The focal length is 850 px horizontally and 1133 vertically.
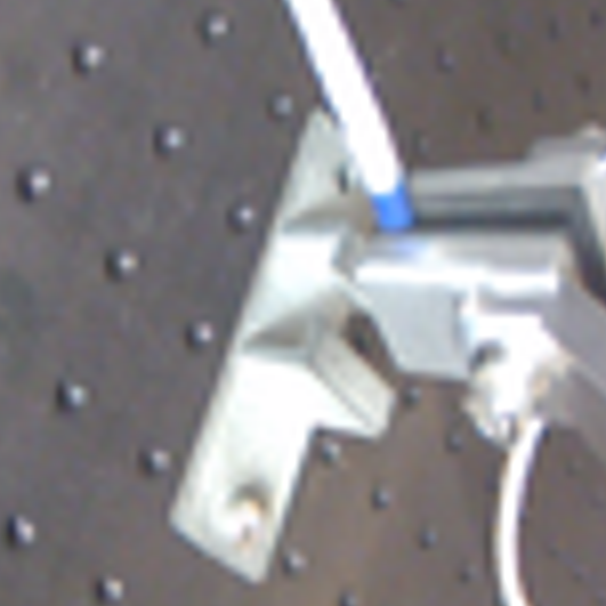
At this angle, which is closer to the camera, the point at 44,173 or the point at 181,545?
the point at 44,173

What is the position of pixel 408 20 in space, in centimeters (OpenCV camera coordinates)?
(3.2, -6.3, 24.9)

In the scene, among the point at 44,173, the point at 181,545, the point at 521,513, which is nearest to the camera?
the point at 44,173

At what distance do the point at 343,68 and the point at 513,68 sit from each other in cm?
17.5

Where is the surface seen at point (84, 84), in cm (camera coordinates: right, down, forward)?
(-4.7, -3.6, 17.8)

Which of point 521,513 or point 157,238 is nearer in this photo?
point 157,238

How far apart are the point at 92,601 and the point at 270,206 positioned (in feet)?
0.280

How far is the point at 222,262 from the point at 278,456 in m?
0.040

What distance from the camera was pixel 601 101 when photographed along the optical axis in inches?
13.05

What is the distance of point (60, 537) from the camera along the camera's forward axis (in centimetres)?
17.7

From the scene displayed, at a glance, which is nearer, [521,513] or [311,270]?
[311,270]

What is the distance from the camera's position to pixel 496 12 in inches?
11.02

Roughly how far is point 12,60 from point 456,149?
0.483ft

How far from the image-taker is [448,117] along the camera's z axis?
262mm

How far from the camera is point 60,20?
0.173 metres

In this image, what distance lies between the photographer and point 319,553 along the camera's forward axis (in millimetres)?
229

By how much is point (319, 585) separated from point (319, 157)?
0.287 feet

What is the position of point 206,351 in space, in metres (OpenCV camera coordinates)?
(-0.023, 0.009, 0.202)

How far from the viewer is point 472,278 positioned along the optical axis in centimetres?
12.2

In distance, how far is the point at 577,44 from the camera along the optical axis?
1.043 ft

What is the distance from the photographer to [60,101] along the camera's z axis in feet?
0.572

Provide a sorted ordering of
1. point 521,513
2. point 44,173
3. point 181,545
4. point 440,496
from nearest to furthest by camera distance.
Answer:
point 44,173, point 181,545, point 440,496, point 521,513

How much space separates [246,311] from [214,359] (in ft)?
0.042
